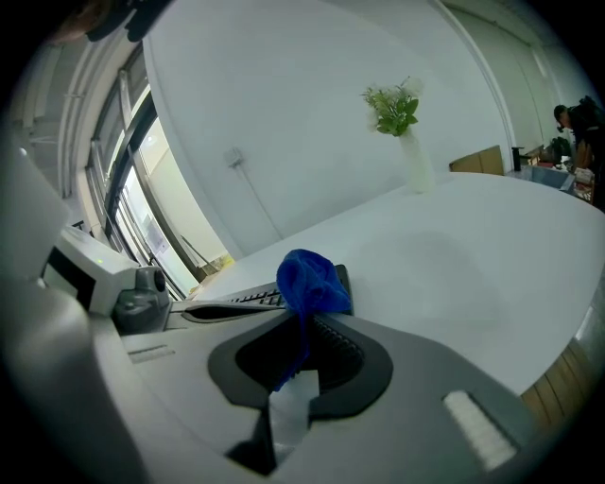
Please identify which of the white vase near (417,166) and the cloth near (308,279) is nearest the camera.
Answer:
the cloth
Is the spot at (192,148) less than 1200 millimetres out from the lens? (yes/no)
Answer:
yes
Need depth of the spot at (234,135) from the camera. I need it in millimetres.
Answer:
approx. 605 millimetres
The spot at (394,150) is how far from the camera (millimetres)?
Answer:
approx. 558 millimetres
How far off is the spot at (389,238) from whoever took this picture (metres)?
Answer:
approx. 0.253 metres
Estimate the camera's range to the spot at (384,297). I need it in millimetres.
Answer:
approx. 157 millimetres
